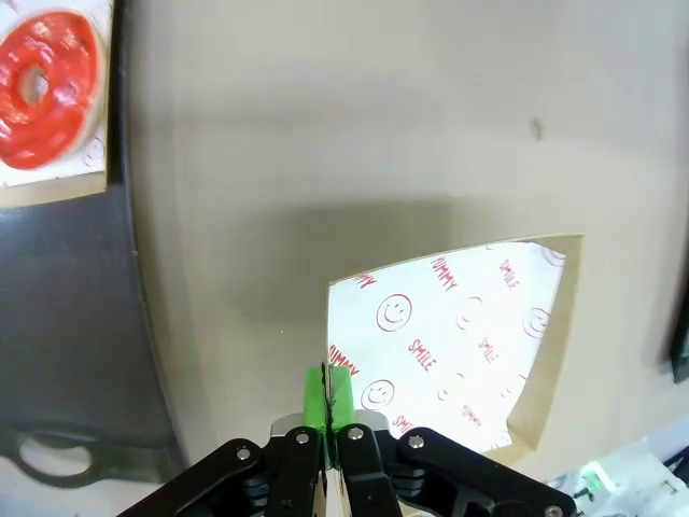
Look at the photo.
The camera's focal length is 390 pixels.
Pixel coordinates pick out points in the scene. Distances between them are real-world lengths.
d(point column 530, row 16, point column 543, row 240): 0.173 meters
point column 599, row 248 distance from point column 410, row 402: 0.220 meters
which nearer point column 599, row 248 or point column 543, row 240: point column 543, row 240
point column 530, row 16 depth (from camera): 0.211 meters
